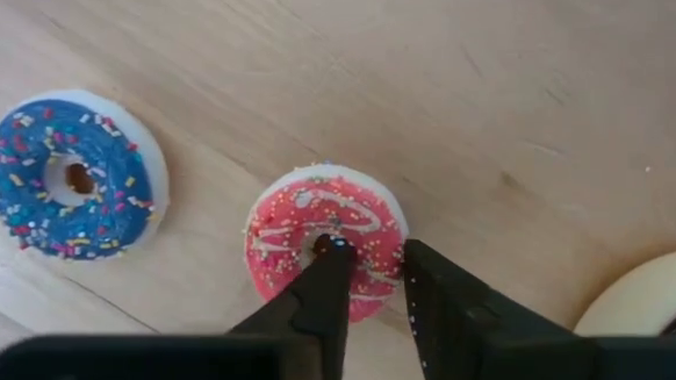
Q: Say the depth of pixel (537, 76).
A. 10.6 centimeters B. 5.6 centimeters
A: A
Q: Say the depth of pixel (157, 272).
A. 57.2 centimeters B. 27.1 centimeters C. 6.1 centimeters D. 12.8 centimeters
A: D
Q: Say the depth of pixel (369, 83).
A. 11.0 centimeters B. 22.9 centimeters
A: A
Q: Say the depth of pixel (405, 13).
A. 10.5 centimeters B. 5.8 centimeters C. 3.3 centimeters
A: A
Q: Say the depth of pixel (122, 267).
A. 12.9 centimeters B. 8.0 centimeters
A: A
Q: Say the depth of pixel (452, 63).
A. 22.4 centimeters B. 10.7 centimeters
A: B
